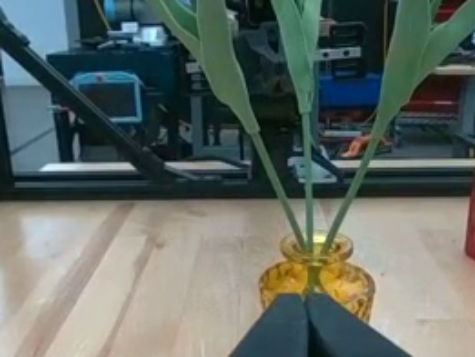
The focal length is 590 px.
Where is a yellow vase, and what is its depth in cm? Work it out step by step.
Position in the image: (346, 283)
Edges: (270, 266), (373, 281)
Span in pixels = sqrt((373 - 270)^2 + (281 - 266)^2) = 104 px
Real span ≈ 6.5 cm
Depth = focal length * real span / span in pixels = 590 * 6.5 / 104 = 36.9 cm
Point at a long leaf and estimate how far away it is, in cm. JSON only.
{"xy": [452, 31], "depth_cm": 29.8}
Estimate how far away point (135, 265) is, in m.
0.575
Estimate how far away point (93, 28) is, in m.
4.176
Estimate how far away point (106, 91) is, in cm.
266.7
